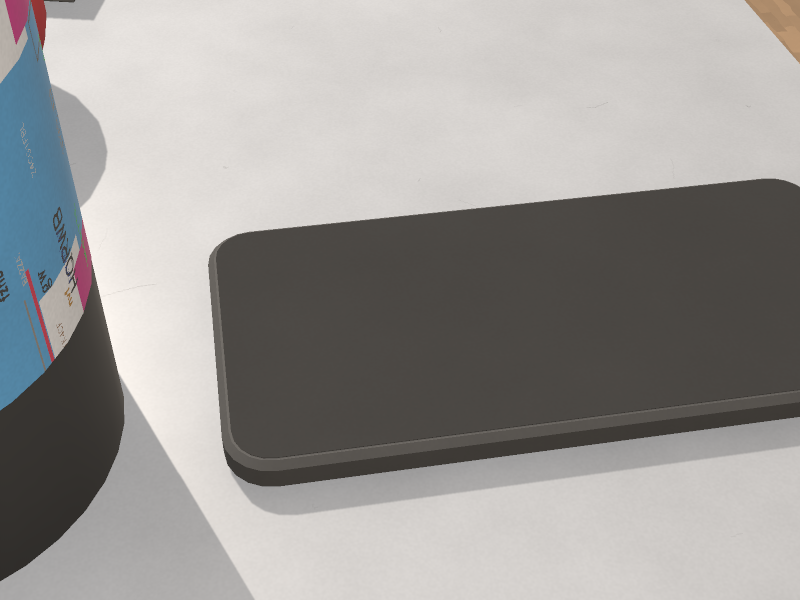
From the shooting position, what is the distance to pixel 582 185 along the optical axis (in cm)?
30.1

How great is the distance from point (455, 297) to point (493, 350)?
0.060ft

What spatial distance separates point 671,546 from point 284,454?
77 mm

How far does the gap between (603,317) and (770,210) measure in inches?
2.37

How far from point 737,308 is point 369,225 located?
0.09 meters

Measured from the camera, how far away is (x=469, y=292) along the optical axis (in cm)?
25.8

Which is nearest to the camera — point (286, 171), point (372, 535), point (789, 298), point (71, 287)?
point (71, 287)

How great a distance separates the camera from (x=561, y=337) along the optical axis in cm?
24.8

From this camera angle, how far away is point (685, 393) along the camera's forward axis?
9.30 inches

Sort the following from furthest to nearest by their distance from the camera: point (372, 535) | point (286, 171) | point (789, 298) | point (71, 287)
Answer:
point (286, 171)
point (789, 298)
point (372, 535)
point (71, 287)

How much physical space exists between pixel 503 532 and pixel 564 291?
63mm

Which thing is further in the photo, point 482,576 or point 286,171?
point 286,171

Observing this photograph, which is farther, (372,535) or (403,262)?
(403,262)

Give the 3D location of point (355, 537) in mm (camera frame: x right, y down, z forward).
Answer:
(-9, 46, 219)

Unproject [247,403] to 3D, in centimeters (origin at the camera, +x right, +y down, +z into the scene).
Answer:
(-3.1, 2.1, 23.3)

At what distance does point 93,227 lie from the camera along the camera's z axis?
0.29 meters

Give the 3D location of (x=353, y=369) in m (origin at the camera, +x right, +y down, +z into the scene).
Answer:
(-0.010, 0.015, 0.240)

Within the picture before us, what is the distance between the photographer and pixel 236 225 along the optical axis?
28.7 centimetres

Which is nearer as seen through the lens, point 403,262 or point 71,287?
point 71,287

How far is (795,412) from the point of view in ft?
0.79

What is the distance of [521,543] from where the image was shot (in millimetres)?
219

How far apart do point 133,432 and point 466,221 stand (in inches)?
3.72

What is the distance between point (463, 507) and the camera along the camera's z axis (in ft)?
0.74
